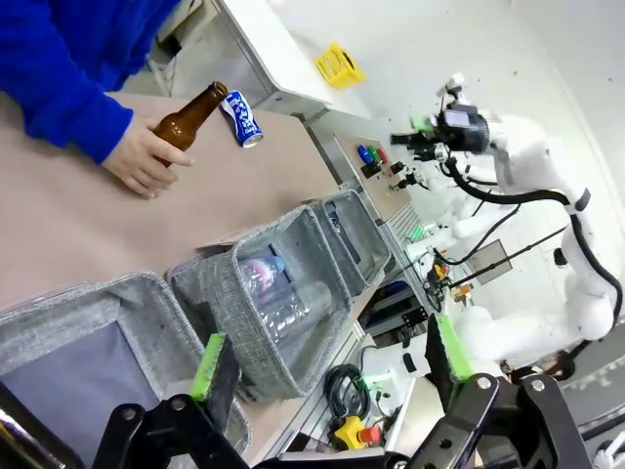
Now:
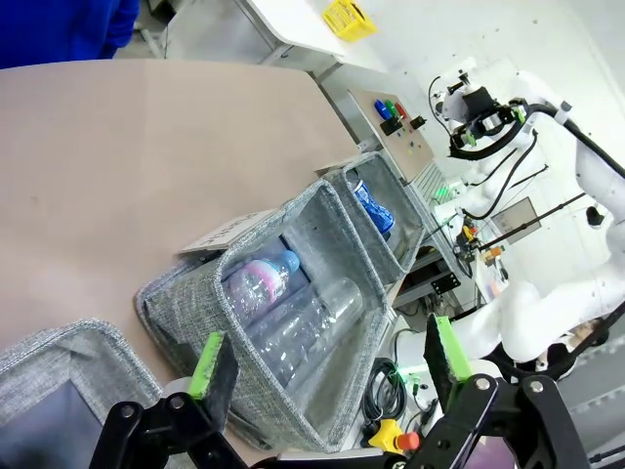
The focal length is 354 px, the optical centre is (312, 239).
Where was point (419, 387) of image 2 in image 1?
[382, 395]
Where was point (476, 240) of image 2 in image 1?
[446, 279]
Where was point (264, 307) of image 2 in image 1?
[256, 293]
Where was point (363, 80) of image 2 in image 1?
[349, 125]
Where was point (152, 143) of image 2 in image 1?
[179, 165]
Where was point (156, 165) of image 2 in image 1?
[182, 182]
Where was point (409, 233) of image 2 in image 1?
[377, 259]
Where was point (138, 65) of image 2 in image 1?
[168, 103]
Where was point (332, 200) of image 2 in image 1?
[312, 221]
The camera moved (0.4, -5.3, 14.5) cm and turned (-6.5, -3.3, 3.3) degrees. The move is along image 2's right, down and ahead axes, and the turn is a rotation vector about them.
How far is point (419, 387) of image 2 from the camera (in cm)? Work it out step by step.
Same point in image 1: (382, 395)
Lens distortion: too large to triangulate
Depth ≈ 82.3 cm
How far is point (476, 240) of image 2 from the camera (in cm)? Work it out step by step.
Same point in image 1: (446, 279)
Lens distortion: too large to triangulate
Depth ≈ 211.9 cm
